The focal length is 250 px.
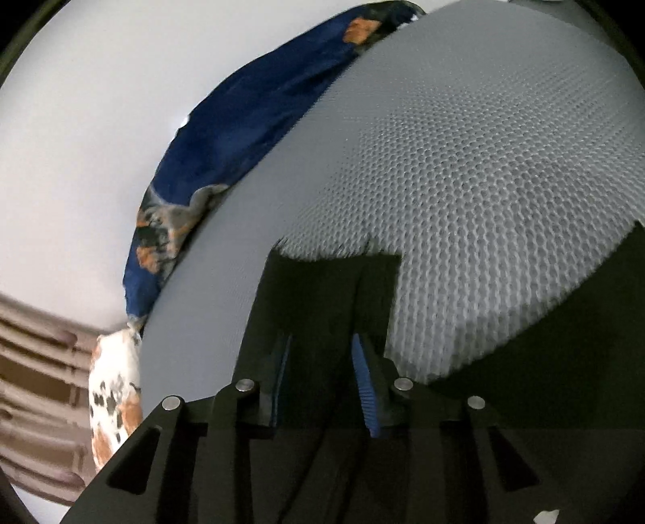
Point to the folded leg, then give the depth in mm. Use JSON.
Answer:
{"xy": [331, 290], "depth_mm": 152}

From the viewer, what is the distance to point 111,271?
1.853ft

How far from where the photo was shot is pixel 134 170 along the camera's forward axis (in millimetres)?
354

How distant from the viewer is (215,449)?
0.05 meters

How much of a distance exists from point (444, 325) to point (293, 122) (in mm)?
279

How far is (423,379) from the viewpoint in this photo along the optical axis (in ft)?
0.33

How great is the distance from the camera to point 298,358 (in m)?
0.15

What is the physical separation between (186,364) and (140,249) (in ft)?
0.91

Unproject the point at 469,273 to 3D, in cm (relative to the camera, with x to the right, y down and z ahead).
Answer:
(6.7, 0.0, 9.9)

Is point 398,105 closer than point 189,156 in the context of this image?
Yes

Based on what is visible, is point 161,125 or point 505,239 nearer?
point 505,239

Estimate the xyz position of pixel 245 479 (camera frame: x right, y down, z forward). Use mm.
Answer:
(-19, 53, 46)

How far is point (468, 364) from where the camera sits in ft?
0.29

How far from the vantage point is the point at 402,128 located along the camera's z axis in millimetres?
148

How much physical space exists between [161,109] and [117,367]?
0.82 m

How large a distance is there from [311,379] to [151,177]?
1.546ft

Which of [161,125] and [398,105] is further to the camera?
[161,125]

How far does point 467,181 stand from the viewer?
10.7cm

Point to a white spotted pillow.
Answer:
[113, 395]
